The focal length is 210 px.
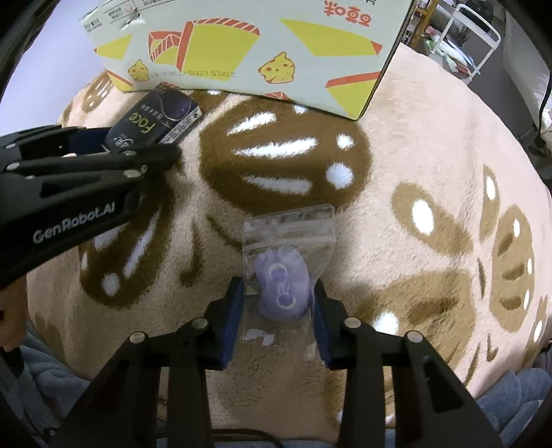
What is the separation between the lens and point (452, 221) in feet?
0.335

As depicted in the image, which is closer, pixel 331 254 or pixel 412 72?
pixel 331 254

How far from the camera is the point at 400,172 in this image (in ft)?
0.367

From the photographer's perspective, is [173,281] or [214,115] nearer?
[173,281]

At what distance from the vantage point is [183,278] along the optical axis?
0.326 feet

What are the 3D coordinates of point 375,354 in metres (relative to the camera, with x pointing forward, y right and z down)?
(0.054, 0.032, 0.040)

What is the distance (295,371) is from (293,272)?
52 millimetres

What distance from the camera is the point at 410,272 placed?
0.325ft

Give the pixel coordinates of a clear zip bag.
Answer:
[290, 227]

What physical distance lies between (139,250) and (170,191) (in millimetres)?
39

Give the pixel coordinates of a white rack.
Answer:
(480,38)

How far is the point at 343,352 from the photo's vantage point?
61 mm

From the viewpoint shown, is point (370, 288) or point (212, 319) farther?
point (370, 288)

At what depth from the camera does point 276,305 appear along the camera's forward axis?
89 millimetres

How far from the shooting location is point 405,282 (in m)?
0.098

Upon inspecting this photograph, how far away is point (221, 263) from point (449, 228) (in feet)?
0.454

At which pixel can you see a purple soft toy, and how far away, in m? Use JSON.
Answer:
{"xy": [281, 286], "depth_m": 0.091}

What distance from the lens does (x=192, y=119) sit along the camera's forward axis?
0.117 m

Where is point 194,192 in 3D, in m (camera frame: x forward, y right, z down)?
(0.109, -0.044, -0.020)

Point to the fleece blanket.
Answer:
(414, 138)

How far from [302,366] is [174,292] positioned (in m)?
0.075
